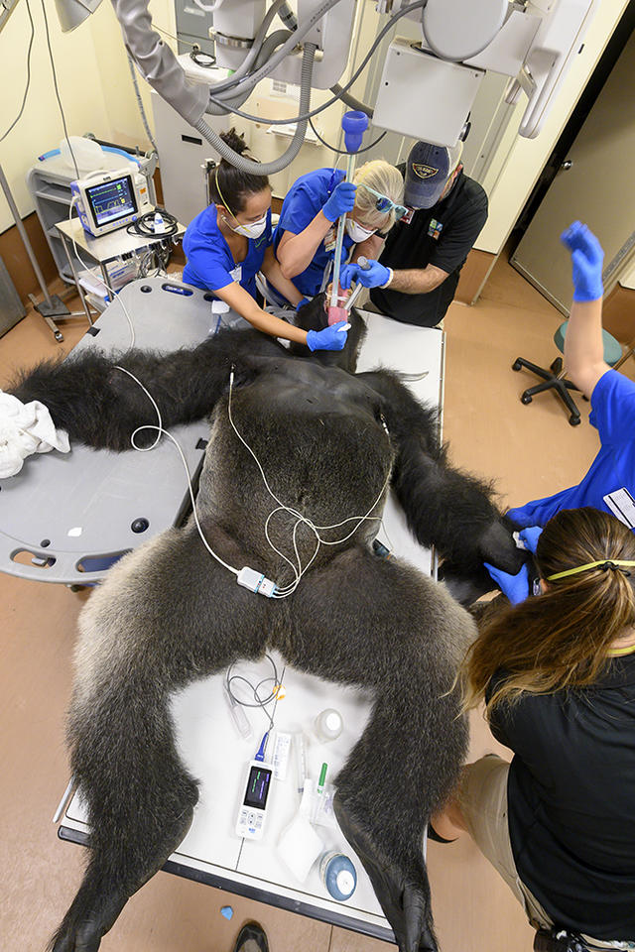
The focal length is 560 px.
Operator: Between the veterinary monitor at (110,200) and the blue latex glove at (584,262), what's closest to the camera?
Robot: the blue latex glove
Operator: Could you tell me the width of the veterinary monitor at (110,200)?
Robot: 27.9 cm
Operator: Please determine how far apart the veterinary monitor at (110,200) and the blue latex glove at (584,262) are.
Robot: 176.6 cm
